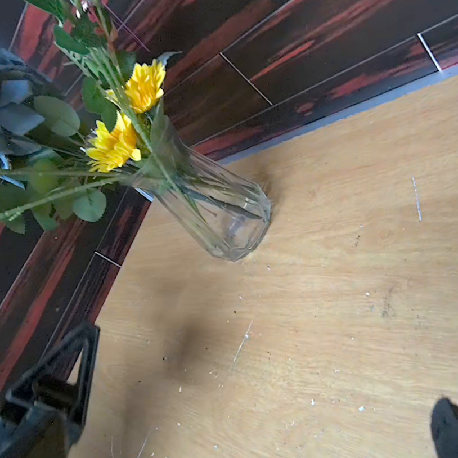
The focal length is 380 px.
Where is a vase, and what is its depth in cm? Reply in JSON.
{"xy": [218, 205], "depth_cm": 46.4}
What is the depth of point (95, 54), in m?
0.330
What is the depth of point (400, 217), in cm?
36.2
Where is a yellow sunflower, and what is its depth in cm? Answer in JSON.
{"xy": [113, 151], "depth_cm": 40.5}
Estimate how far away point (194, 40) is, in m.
0.520
